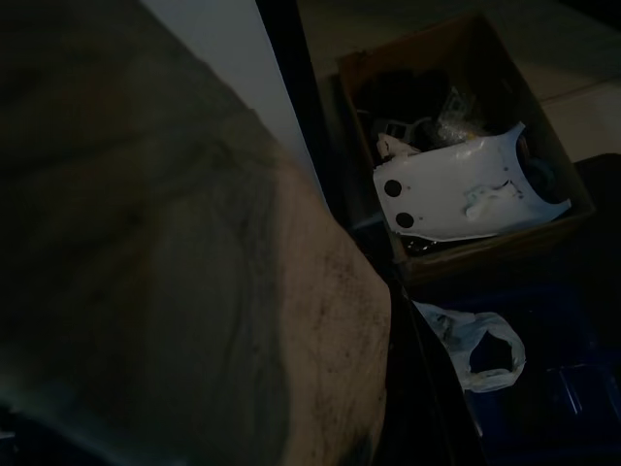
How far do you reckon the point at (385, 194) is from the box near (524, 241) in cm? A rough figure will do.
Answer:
It comes to 24cm.
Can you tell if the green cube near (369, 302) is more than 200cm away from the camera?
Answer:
I don't see any green cube in this image.
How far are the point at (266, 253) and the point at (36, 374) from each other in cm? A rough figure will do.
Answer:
I'd say 4cm.
